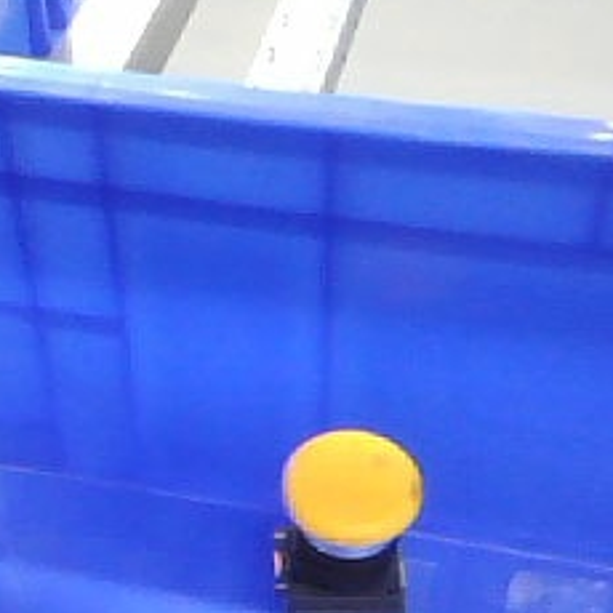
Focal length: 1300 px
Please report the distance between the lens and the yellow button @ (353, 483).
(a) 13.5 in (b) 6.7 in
(a) 13.5 in
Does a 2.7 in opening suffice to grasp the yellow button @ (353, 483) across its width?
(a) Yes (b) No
(a) Yes
